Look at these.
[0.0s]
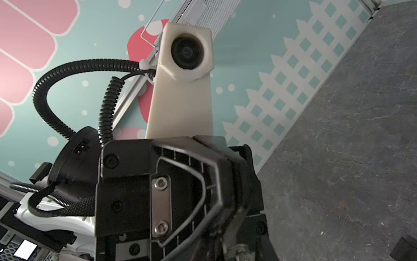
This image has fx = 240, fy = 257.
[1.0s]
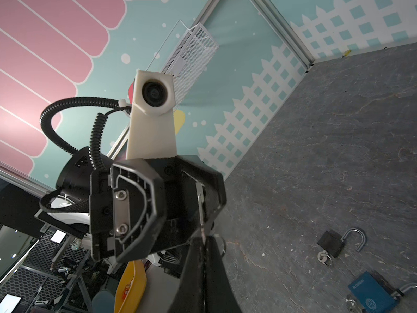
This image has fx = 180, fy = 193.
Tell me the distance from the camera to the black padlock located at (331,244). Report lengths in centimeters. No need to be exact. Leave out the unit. 31
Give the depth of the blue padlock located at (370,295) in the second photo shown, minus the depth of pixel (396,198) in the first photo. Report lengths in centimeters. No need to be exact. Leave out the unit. -9
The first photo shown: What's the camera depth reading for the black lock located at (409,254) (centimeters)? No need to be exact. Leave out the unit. 28
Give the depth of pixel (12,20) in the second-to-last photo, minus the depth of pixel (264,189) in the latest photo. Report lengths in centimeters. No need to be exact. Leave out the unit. 12
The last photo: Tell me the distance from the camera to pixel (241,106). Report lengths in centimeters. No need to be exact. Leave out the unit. 73
